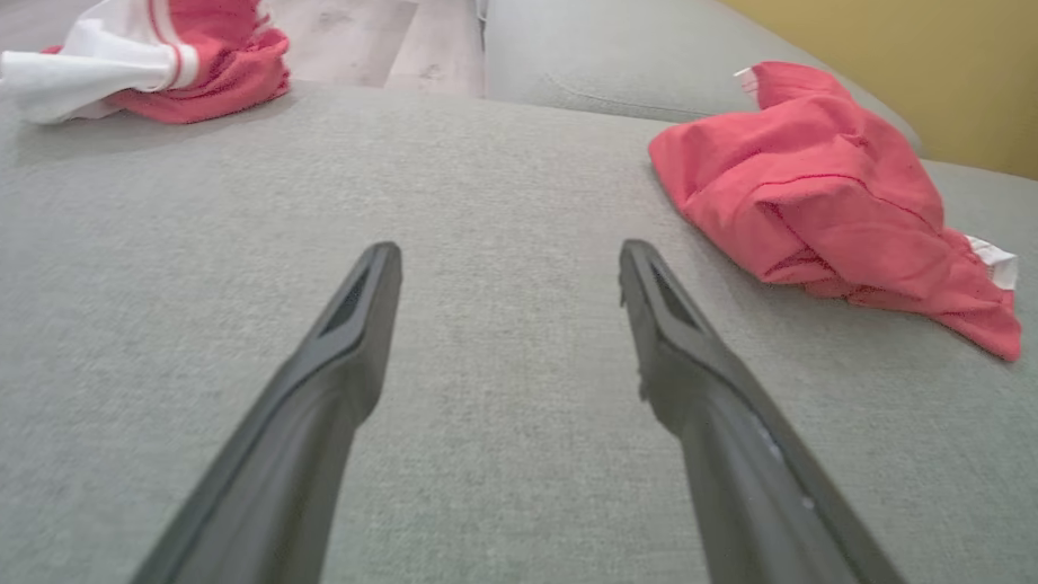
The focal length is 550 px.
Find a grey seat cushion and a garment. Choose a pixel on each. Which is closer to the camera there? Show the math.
Grey seat cushion: pixel (610, 41), depth ≈ 77.1 cm
Garment: pixel (800, 182), depth ≈ 24.4 cm
Compare the depths: 24.4 < 77.1
Closer: garment
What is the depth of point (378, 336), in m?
0.087
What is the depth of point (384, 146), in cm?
35.9
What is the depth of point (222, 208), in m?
0.278
